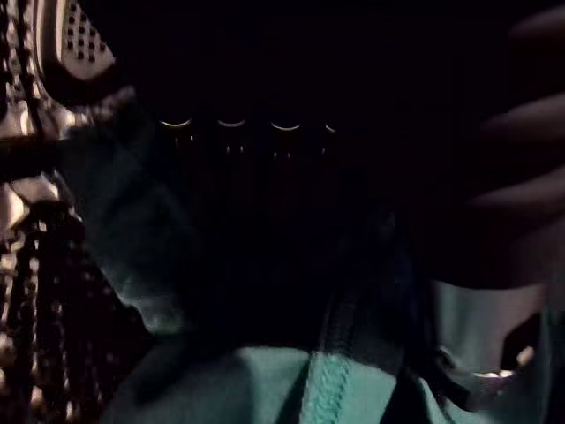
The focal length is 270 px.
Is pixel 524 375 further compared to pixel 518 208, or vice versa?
pixel 524 375

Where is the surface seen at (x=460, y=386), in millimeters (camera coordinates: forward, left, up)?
(74, -47, -46)

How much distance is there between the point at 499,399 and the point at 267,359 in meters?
0.08

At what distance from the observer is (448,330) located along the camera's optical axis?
0.07m

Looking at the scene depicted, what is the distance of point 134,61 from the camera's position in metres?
0.06

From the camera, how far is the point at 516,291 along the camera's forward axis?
0.06 metres

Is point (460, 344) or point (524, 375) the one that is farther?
point (524, 375)

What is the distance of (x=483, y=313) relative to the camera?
0.213 feet

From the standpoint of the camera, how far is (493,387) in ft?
0.24

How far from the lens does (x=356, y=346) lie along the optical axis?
75 mm

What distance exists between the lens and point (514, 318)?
0.210 ft

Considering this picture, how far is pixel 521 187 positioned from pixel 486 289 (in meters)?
0.03

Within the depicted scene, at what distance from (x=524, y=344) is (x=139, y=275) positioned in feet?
0.44

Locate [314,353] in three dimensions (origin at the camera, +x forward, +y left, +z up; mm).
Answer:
(76, -7, -38)

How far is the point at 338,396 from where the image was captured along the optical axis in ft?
0.23

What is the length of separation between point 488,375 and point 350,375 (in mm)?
36

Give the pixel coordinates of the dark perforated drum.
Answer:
(80,36)

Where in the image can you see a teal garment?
[266,381]

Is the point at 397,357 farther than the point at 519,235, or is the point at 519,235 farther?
the point at 397,357
